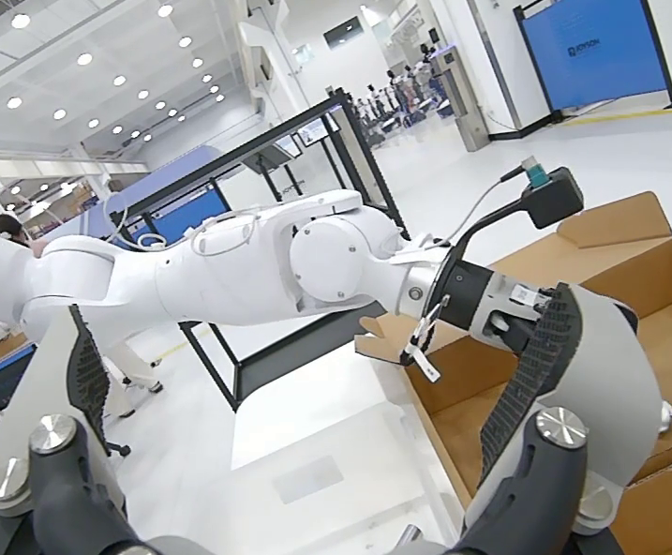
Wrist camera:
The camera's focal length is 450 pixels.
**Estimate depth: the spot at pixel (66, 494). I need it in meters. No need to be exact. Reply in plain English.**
The range from the camera to the spot at pixel (66, 494) is 0.07 meters.

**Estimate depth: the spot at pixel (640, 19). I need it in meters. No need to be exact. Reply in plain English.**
The range from the camera to the spot at pixel (640, 19) is 3.24 meters.

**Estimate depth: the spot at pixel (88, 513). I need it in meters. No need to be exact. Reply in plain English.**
The range from the camera to the spot at pixel (88, 513) is 0.07 meters.

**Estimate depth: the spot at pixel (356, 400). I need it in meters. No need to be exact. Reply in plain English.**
The range from the camera to the spot at pixel (356, 400) is 0.58 meters.

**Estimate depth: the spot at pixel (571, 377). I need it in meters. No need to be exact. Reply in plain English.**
The range from the camera to the spot at pixel (571, 377) is 0.09 meters.

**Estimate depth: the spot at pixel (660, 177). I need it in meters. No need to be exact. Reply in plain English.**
The range from the camera to the spot at pixel (660, 177) is 2.41 meters.

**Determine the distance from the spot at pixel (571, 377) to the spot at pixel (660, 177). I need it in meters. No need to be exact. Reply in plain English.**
Measured in 3D, the distance from the spot at pixel (571, 377) to the spot at pixel (660, 177) is 2.91 meters.

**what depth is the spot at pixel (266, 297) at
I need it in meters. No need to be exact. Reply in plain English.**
The camera depth at the spot at pixel (266, 297) is 0.44 meters.

